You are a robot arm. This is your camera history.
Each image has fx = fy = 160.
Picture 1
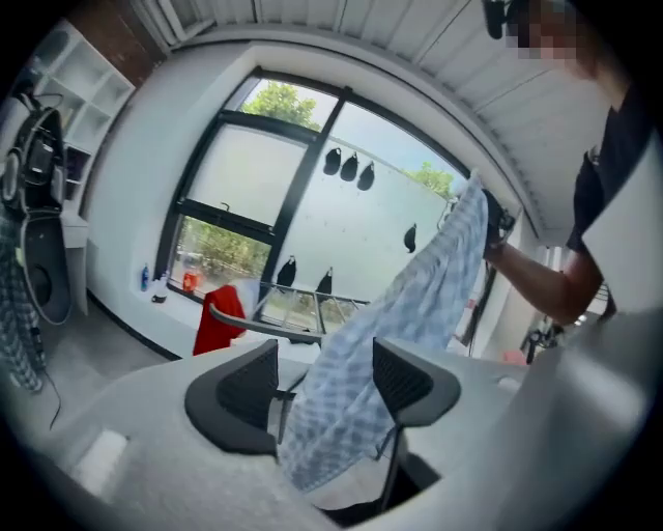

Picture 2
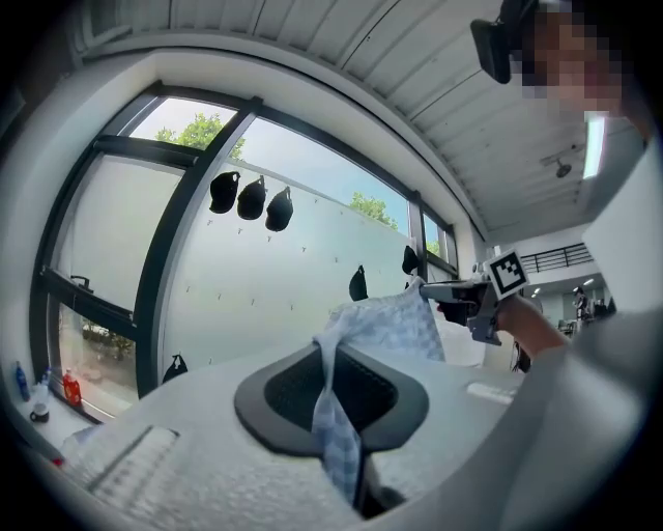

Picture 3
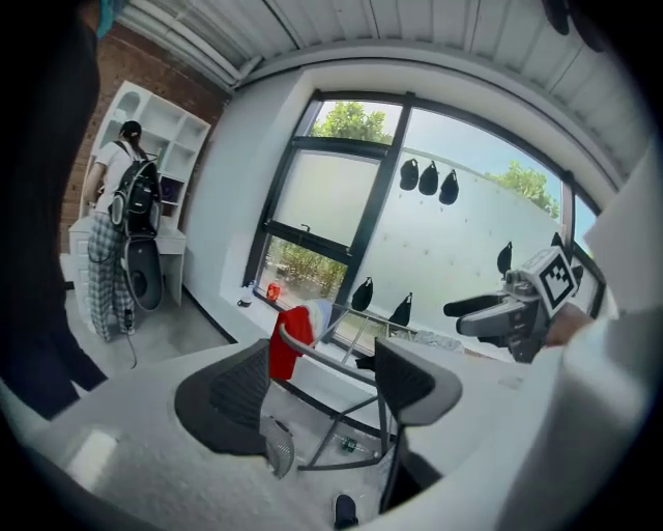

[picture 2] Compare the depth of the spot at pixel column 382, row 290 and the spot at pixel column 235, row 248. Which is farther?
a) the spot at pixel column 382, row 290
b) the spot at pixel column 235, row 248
a

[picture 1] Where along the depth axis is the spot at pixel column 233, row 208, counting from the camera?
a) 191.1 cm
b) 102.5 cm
b

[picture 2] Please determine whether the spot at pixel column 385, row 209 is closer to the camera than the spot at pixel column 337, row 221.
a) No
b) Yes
a

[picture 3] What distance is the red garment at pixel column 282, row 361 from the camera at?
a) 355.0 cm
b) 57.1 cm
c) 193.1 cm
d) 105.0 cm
b

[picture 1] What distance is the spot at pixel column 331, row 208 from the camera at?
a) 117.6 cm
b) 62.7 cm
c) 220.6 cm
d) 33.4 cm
a

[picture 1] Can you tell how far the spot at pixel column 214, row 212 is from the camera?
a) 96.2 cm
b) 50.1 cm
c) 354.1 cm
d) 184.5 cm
a

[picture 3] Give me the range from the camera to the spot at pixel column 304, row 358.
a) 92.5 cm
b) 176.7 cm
a

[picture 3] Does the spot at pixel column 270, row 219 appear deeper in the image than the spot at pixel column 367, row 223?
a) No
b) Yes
b

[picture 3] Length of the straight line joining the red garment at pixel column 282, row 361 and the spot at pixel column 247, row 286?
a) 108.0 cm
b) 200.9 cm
a

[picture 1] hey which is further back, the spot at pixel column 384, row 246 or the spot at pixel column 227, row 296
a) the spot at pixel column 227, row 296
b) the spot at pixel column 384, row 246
b

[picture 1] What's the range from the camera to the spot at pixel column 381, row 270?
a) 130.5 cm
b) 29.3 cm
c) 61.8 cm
a

